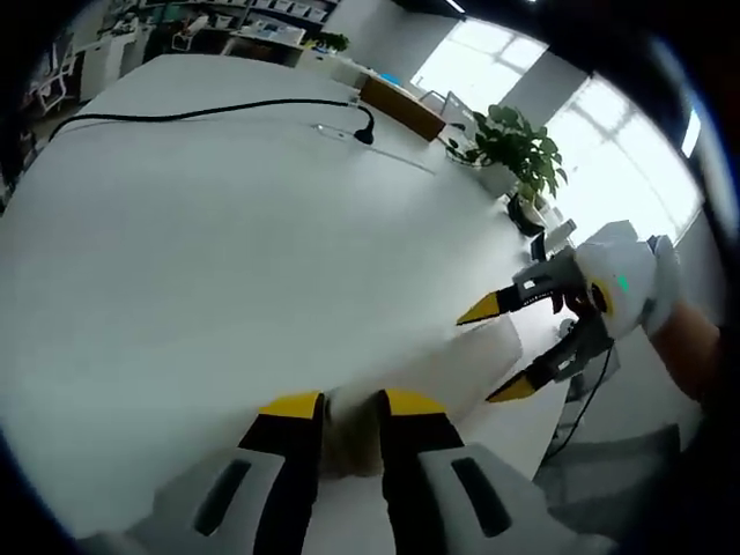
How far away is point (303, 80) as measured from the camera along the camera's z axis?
1.701ft

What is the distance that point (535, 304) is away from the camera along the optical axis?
1.387ft

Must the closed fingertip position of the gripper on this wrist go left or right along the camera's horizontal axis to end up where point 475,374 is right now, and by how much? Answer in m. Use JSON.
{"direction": "right", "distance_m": 0.099}

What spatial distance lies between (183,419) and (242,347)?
0.06m

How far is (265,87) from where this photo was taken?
368mm

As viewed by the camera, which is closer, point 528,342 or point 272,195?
point 272,195

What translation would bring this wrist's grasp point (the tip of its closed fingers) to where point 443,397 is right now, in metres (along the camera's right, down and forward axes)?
(0.053, 0.022, 0.009)

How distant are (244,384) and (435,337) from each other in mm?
163

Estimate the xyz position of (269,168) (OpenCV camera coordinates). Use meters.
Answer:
(-0.096, -0.117, 0.225)

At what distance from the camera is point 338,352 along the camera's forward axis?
158 mm

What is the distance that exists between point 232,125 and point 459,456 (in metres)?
0.37

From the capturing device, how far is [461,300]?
26.8 cm

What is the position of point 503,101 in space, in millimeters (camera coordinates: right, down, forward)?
(1786, -2238, 2057)

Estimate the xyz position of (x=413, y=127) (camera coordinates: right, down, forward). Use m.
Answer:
(0.175, -0.510, 0.696)

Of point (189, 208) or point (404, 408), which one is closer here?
point (404, 408)

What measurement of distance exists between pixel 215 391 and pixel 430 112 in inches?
34.41

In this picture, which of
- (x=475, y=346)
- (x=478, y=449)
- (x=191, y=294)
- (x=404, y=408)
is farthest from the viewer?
(x=475, y=346)

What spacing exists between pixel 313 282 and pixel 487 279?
277 millimetres

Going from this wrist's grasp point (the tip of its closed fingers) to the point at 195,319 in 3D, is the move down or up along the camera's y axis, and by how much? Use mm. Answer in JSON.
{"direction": "up", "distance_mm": 27}

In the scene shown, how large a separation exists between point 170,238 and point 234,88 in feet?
1.28

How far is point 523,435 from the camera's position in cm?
20.0

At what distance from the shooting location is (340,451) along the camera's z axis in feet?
0.38

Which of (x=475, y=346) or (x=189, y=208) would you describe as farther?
(x=475, y=346)

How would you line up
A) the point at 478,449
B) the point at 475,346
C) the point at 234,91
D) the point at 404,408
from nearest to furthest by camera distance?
1. the point at 478,449
2. the point at 404,408
3. the point at 475,346
4. the point at 234,91

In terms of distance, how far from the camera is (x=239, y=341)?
128mm

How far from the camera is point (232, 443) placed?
0.09 metres

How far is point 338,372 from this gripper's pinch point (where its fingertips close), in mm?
29
